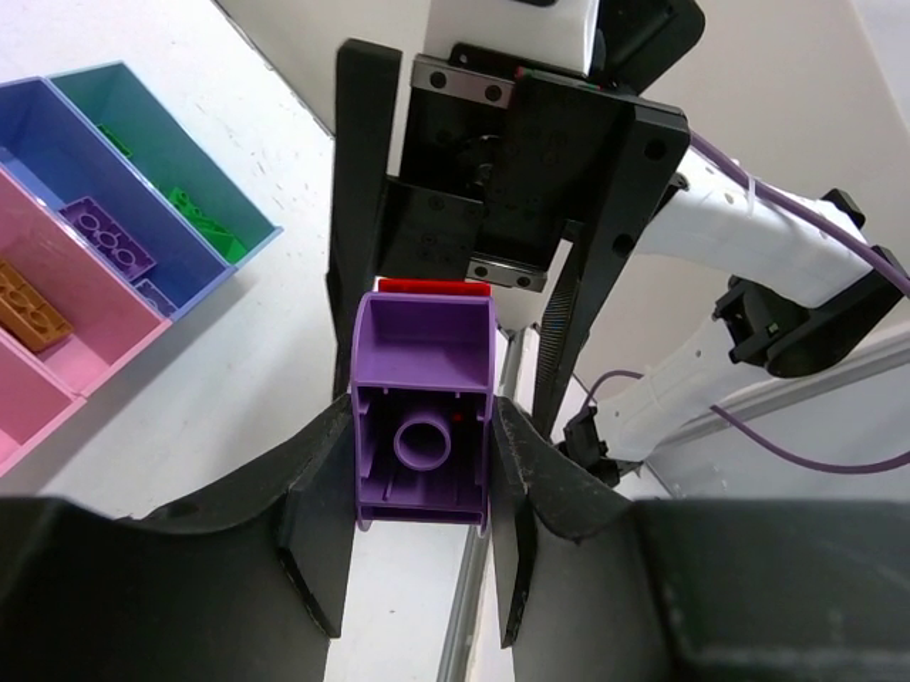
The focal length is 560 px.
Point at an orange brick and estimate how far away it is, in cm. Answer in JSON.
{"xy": [30, 318], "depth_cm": 33.2}
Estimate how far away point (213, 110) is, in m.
0.581
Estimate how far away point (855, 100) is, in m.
0.635
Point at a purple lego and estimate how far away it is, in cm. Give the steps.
Location: (424, 347)
Endpoints: (418, 520), (425, 295)
Size in the image = √((425 − 418)² + (520 − 295)²) = 225 px
True size ≈ 5.5 cm
Distance = focal length × true size / size in the image = 560 × 5.5 / 225 = 13.7 cm
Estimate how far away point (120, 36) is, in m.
0.524
